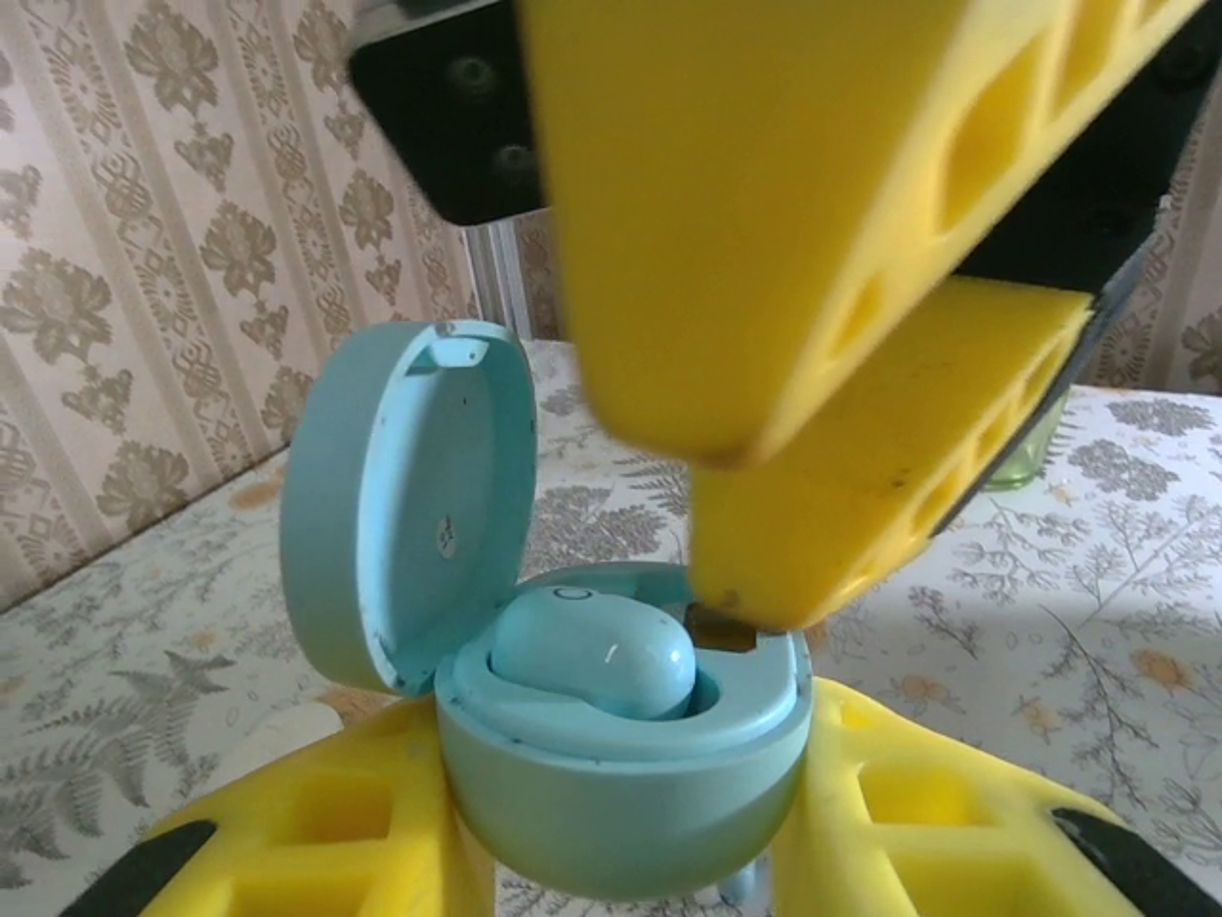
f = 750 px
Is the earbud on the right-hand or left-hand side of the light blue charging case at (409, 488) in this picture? Right.
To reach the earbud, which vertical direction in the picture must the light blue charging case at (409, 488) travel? Down.
